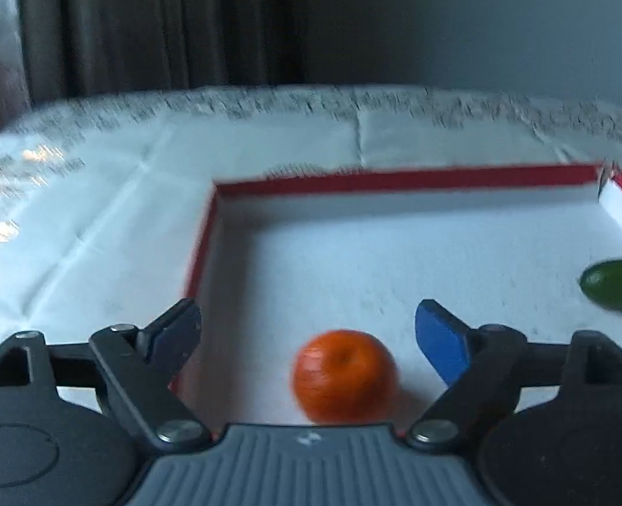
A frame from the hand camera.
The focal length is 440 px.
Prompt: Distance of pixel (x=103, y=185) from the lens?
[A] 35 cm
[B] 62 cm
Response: A

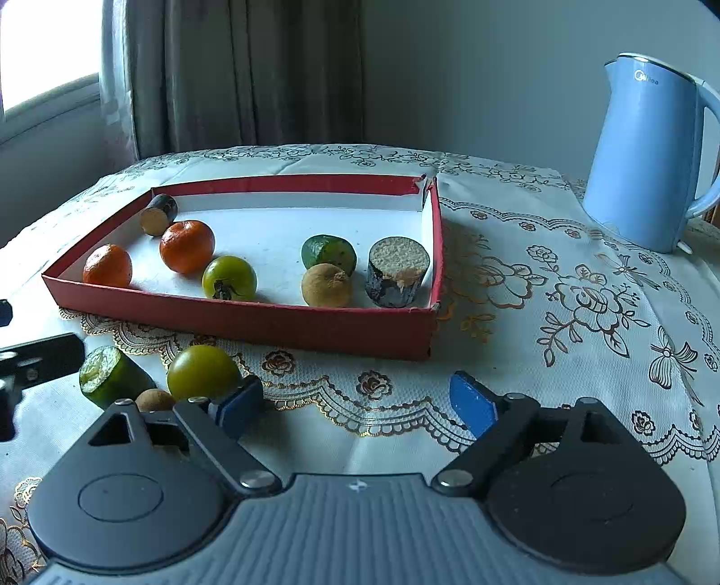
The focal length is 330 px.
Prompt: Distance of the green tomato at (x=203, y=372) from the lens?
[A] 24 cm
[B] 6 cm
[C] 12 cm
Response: C

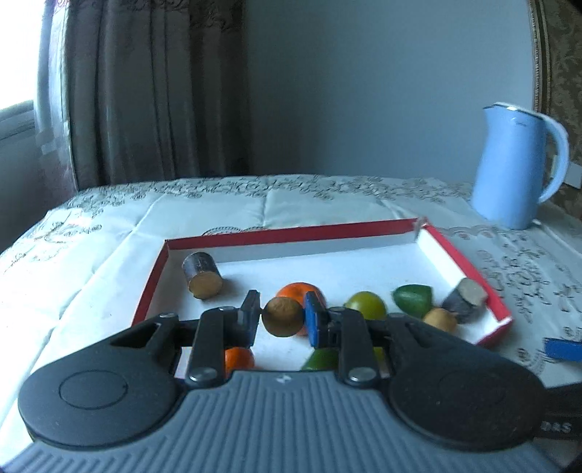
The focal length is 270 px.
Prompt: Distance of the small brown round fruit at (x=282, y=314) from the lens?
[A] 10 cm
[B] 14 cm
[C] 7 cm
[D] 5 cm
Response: B

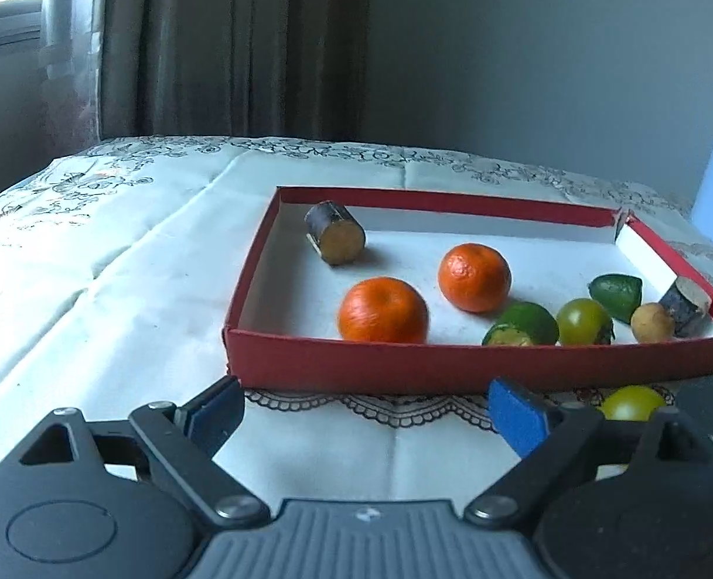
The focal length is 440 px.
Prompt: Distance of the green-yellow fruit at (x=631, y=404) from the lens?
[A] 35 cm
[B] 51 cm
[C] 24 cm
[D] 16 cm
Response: D

